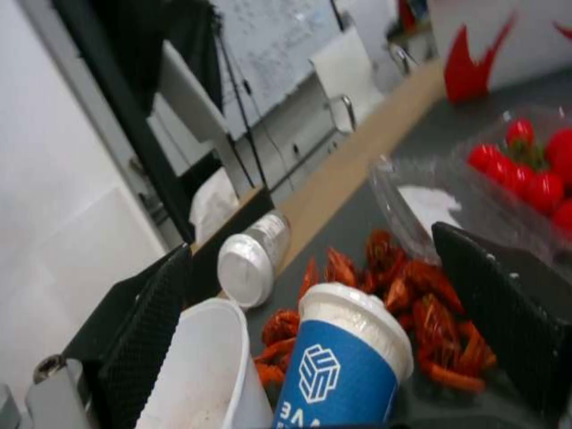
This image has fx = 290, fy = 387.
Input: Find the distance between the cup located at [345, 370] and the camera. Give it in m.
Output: 0.188 metres
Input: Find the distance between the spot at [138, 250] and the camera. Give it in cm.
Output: 57.0 centimetres
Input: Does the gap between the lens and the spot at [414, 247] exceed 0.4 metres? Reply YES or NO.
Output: NO
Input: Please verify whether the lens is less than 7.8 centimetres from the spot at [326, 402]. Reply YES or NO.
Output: NO
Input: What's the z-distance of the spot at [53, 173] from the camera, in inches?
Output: 20.4 inches
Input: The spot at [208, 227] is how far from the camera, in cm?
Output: 60.4 centimetres
